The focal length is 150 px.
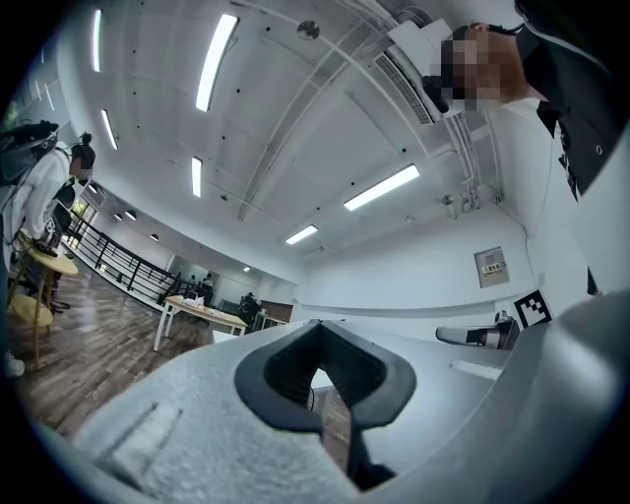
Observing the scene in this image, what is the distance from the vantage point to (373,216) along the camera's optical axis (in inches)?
118.30

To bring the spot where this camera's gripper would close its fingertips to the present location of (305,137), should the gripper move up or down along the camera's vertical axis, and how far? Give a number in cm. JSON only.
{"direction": "up", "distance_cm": 176.8}

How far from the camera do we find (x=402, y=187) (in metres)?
2.238

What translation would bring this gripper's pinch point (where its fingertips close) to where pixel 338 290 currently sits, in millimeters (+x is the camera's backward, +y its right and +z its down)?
(-3554, 550, 1044)

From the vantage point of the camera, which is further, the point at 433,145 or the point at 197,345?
the point at 197,345

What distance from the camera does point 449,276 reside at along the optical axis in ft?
6.035

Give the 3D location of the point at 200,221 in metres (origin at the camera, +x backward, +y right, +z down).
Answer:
(-3.581, -3.315, -0.743)

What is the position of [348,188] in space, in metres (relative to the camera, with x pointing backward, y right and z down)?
(-2.647, 0.617, -1.121)

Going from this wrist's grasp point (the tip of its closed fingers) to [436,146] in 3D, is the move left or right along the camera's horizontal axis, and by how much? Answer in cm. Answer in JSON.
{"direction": "right", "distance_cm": 166.4}

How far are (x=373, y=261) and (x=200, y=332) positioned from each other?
429.4cm

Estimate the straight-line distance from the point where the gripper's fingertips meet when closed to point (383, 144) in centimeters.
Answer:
248.2

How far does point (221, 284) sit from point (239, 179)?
4060 millimetres

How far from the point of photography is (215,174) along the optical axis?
3082mm

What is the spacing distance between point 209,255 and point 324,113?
5.871 meters

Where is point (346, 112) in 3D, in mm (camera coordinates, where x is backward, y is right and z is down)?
(-1551, 411, -1810)

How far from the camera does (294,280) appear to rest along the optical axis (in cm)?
497.1

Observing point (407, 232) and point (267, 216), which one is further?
point (267, 216)

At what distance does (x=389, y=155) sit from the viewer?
1.888 meters

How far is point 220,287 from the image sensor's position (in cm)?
500.6

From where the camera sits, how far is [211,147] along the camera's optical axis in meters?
2.399

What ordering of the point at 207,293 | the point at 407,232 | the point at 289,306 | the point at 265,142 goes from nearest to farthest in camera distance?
the point at 265,142
the point at 407,232
the point at 207,293
the point at 289,306

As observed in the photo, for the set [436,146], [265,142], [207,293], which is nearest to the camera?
[436,146]

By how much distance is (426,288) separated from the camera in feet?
6.787

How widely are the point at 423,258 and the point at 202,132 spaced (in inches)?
193.86

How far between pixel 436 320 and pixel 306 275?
3961 millimetres

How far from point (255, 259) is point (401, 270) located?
12.838ft
